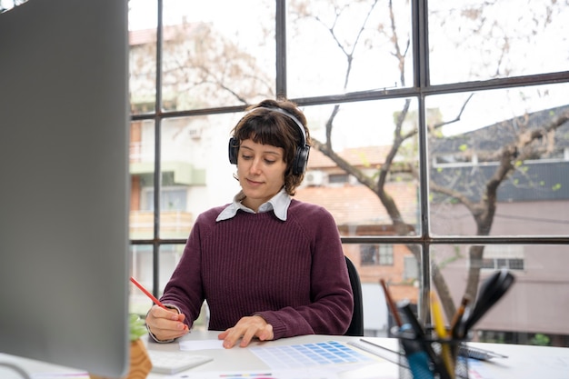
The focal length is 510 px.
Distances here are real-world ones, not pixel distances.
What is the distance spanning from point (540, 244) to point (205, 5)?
1949 millimetres

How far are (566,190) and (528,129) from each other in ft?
0.93

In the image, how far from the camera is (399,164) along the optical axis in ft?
7.41

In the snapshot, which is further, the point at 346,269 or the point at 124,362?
the point at 346,269

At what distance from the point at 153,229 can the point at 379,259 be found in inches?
45.7

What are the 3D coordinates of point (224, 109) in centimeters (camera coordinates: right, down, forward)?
(-30, -40, 252)

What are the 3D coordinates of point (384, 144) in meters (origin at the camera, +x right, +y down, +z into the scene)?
(0.45, -0.20, 2.29)

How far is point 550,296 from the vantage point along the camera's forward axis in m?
2.06

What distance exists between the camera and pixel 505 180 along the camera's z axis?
7.00 feet

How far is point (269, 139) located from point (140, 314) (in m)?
1.45

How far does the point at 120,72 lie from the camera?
512 millimetres

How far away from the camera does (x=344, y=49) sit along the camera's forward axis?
2.36 metres

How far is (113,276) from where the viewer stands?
0.50 metres

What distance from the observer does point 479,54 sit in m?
2.12

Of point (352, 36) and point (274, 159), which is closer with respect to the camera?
point (274, 159)

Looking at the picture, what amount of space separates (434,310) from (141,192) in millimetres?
2260

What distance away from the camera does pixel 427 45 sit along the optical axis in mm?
2168

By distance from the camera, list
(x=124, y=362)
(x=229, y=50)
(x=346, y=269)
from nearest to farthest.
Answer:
(x=124, y=362) < (x=346, y=269) < (x=229, y=50)

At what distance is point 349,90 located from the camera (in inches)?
91.0

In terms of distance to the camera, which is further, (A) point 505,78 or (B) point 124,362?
(A) point 505,78

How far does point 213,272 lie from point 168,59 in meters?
1.54

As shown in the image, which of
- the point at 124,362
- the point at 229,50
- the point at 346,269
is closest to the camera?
the point at 124,362

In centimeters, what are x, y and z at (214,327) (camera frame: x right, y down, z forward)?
(-22, 42, 156)
